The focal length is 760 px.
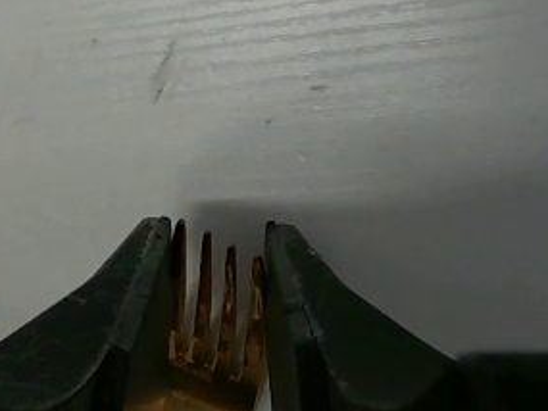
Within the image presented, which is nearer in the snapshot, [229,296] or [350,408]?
[350,408]

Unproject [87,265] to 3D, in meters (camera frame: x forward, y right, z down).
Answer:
(0.169, -0.042, 0.013)

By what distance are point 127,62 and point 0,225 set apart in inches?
2.05

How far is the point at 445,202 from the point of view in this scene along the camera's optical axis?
0.141 metres

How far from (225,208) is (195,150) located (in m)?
0.013

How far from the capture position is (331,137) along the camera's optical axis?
14.5 cm

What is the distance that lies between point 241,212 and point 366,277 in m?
0.028

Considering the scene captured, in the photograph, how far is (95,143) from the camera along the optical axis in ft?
0.527

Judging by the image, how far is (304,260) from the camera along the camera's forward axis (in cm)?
12.1

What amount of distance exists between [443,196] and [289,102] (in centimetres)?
3.3

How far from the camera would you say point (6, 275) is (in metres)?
0.177

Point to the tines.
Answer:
(229, 317)

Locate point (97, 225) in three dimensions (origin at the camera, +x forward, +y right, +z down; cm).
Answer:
(16.6, -3.9, 0.4)

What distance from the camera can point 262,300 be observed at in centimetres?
15.4

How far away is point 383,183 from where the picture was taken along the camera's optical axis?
0.472 ft

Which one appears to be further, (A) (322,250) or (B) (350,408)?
(A) (322,250)

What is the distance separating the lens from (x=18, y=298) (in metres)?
0.177

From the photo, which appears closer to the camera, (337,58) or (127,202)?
(337,58)
